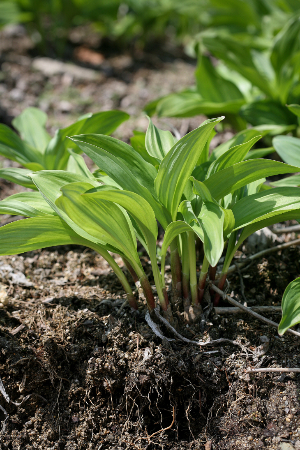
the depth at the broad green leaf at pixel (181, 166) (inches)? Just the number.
18.7

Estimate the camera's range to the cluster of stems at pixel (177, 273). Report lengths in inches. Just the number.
20.9

